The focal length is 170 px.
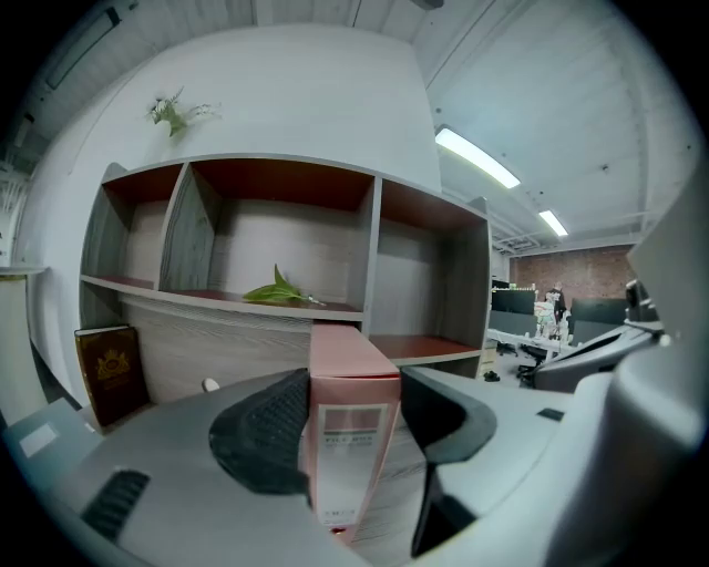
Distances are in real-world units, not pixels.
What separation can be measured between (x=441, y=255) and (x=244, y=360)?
53.0cm

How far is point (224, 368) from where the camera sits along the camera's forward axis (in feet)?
0.954

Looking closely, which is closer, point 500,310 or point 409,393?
point 409,393

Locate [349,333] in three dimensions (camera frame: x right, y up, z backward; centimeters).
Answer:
(-0.3, -4.3, -14.7)

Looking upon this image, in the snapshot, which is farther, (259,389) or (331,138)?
(331,138)

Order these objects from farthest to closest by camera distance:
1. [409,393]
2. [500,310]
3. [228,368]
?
[500,310] → [228,368] → [409,393]

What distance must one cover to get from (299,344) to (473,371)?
1.200 feet

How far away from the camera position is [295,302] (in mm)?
239

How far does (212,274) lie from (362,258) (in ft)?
1.019

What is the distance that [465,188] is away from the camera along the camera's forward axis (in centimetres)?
214.7

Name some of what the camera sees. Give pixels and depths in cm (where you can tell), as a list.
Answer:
- green leaf (276, 292): 24.0 cm
- dark brown book (111, 373)
- pink box (351, 444)

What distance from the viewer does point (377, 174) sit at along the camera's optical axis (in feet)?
0.736

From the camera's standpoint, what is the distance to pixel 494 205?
7.598ft

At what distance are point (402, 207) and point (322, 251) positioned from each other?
0.186m

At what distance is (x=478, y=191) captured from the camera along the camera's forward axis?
83.12 inches

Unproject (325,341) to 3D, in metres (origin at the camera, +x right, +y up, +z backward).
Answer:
(-0.022, -0.043, -0.127)

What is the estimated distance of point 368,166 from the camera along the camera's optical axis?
0.370m

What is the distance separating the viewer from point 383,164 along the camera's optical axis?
14.94 inches
